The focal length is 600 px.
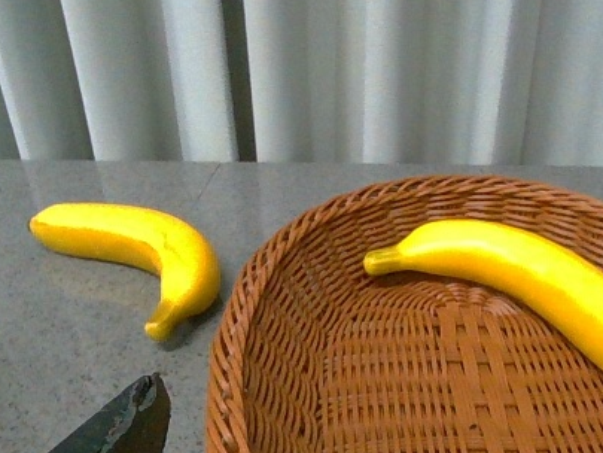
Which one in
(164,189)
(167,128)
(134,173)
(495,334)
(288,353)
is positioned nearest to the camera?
(288,353)

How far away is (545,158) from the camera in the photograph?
0.643m

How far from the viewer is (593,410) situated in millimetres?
284

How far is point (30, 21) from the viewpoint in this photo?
60.4 cm

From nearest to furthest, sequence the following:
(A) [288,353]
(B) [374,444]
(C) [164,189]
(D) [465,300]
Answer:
(B) [374,444]
(A) [288,353]
(D) [465,300]
(C) [164,189]

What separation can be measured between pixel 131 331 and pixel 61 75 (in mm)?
373

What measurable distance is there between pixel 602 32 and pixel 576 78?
0.161 feet

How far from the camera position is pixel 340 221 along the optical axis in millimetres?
377

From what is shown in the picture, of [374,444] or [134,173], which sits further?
[134,173]

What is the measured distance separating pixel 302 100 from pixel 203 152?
0.397 feet

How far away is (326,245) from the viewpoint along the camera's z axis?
0.370m

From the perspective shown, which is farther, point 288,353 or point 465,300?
point 465,300

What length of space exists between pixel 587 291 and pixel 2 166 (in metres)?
0.583

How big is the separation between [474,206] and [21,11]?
47.3 cm

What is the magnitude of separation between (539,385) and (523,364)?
0.018 m

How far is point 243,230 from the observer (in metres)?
0.496

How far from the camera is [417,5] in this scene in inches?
22.61

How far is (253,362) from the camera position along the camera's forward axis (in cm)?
26.7

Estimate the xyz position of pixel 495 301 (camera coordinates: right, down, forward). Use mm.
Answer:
(123, 48, 367)

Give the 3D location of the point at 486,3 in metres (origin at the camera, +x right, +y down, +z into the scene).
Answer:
(0.177, -0.212, 0.563)

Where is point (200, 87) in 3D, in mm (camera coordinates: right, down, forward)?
(-102, -140, 615)

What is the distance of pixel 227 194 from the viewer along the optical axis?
56.6cm

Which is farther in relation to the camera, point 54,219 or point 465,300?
point 54,219
